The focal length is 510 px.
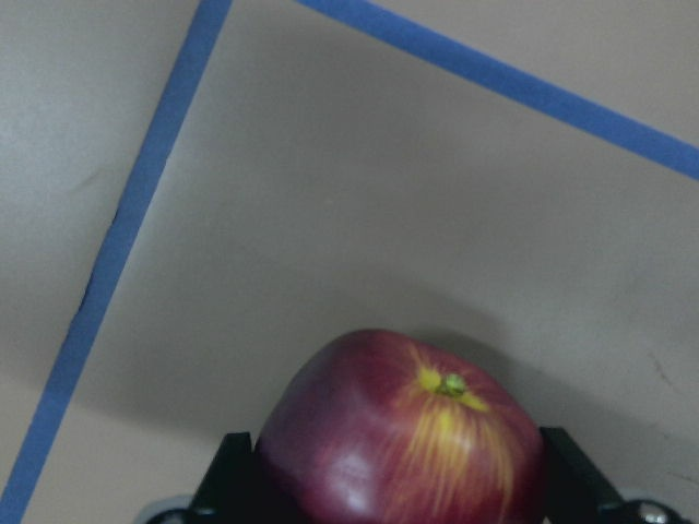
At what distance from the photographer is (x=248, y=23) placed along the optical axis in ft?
0.54

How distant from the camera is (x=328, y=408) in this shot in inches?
5.06

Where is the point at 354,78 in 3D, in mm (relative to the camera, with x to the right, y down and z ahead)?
(1, -61, 165)

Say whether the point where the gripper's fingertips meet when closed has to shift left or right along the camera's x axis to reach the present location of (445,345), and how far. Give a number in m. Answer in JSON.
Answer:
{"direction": "right", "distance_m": 0.019}

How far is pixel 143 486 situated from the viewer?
0.17 meters

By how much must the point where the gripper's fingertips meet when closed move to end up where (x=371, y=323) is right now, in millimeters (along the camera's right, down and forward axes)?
(-6, -38, 9)

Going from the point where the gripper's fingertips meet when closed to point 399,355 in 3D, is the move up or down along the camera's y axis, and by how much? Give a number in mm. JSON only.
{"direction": "up", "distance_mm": 32}

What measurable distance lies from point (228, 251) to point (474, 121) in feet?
0.30

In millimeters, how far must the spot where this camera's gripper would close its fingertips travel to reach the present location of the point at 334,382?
42

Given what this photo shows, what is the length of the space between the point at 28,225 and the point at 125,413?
0.07m

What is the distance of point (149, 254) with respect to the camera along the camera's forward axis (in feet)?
0.55

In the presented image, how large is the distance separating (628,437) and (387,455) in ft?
0.33

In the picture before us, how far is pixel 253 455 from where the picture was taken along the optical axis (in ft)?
0.46

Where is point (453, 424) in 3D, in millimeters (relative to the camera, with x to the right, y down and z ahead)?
(25, 39, 125)

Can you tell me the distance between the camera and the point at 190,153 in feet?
0.55

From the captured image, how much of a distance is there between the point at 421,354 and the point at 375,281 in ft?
0.11

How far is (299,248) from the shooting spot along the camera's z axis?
0.17m

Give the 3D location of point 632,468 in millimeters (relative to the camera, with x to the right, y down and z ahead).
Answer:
(95, 69, 171)

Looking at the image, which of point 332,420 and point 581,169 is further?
point 581,169

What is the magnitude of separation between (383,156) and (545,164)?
0.05 m

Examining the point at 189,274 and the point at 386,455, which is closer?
the point at 386,455

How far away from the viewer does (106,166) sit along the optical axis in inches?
6.55

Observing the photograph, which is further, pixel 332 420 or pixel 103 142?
pixel 103 142

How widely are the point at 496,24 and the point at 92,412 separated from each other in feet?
0.61

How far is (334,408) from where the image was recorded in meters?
0.13
